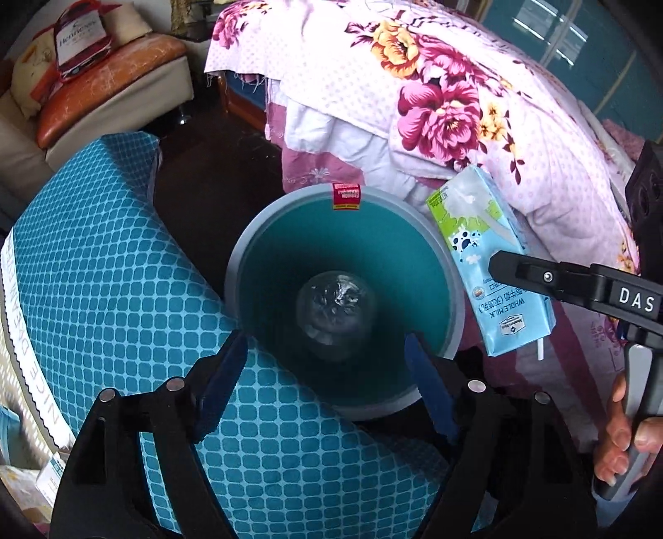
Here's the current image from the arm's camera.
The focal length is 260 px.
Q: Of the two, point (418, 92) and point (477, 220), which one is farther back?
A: point (418, 92)
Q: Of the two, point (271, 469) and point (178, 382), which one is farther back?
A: point (271, 469)
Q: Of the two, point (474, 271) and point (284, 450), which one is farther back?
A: point (474, 271)
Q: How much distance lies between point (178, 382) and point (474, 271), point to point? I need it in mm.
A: 172 millimetres
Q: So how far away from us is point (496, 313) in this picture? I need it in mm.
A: 135 millimetres
